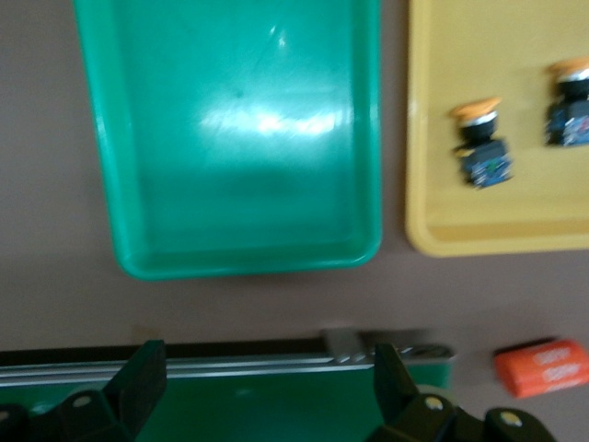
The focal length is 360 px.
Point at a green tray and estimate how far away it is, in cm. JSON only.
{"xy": [236, 108], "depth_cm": 33.3}
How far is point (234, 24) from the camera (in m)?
0.318
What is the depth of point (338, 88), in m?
0.333
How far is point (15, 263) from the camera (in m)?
0.352
